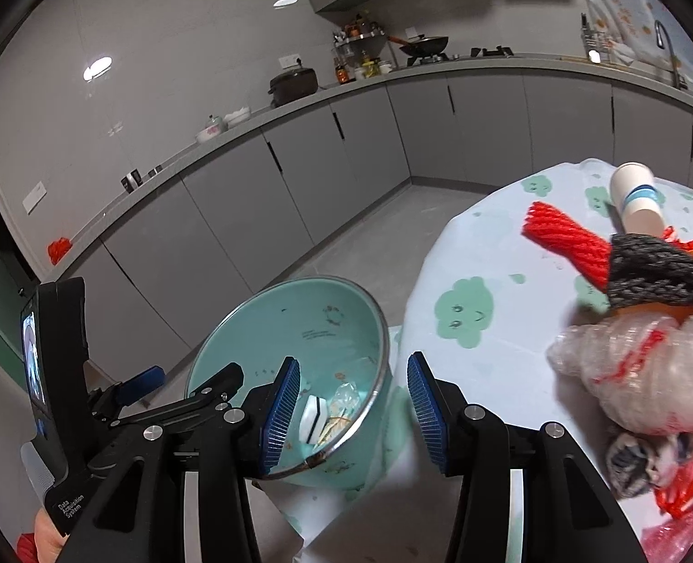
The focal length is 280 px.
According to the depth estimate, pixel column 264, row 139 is 106.2 centimeters from the camera.
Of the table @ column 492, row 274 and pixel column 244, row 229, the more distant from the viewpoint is pixel column 244, row 229.
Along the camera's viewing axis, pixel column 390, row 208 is 164.4 centimeters out.
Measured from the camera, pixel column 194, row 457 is 6.3 centimeters away.
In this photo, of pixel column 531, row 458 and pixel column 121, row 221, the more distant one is pixel column 121, row 221.
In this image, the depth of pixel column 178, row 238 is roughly 96.0 centimeters.
